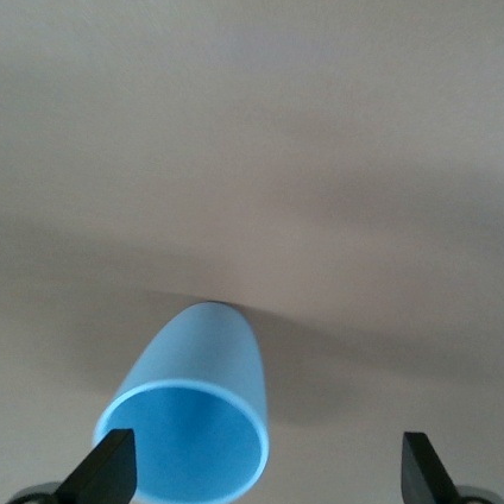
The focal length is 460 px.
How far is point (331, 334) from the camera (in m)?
0.307
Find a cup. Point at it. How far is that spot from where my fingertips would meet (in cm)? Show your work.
Where the fingertips would meet: pixel (273, 442), depth ≈ 16.4 cm
Cup: pixel (190, 398), depth ≈ 28.6 cm
Ahead = object depth - fingertip depth = 28.6 - 16.4 = 12.2 cm
Right of the fingertips ≈ -6.0 cm
Down from the fingertips ≈ 1.7 cm
Total distance = √(ahead² + right² + down²) = √(12.2² + (-6.0)² + 1.7²) = 13.7 cm
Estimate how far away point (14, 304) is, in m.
0.294
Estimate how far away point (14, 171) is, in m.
0.263
